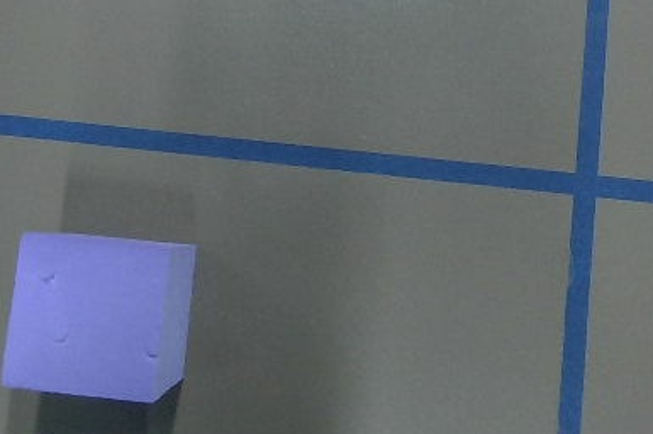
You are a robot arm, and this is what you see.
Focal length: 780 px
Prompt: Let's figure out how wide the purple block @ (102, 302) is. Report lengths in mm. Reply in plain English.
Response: The width of the purple block @ (102, 302) is 73mm.

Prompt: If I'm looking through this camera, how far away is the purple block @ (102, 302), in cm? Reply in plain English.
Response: Along the camera's viewing axis, the purple block @ (102, 302) is 30.5cm out.

